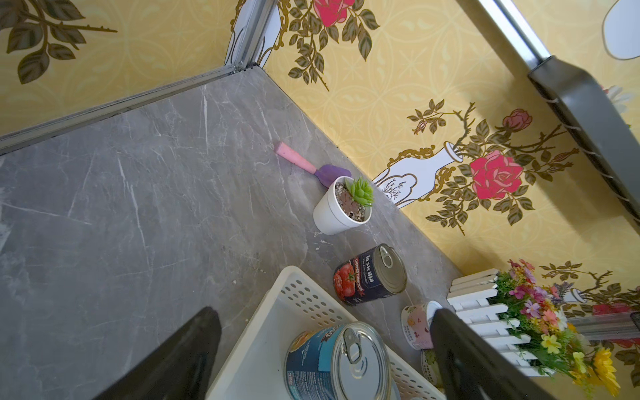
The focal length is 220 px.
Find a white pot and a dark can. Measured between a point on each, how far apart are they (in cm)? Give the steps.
White pot: at (332, 221), depth ≈ 40.8 cm
Dark can: at (370, 278), depth ≈ 34.0 cm
Difference in the image plane ≈ 9.1 cm
Depth difference = 40.8 − 34.0 = 6.8 cm
Distance = √(difference in the image plane² + depth difference²) = √(9.1² + 6.8²) = 11.4 cm
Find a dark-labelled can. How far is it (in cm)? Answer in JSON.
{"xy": [336, 364], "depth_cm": 22.9}
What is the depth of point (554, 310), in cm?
46.9
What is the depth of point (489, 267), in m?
0.691
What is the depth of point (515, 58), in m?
0.418
